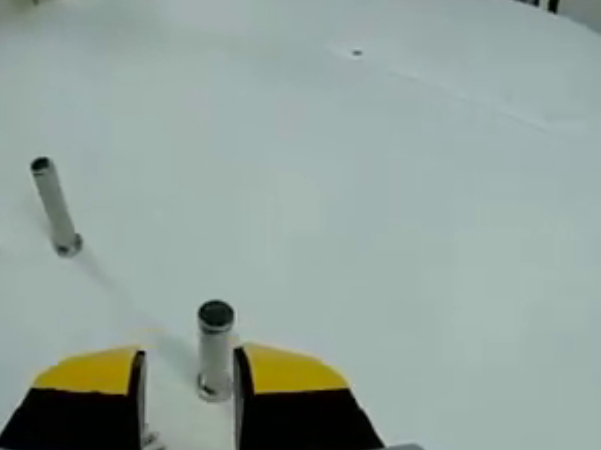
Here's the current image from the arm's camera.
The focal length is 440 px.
Please give distance of pixel (42, 316) from pixel (234, 126). I need it in centimetres.
=> around 20 cm
If I'm looking through this camera, how far away is pixel (234, 126)? I need it in centimetres.
=> around 32 cm
How much distance separates the camera from pixel (42, 316)? I need it in centimetres.
=> around 18 cm
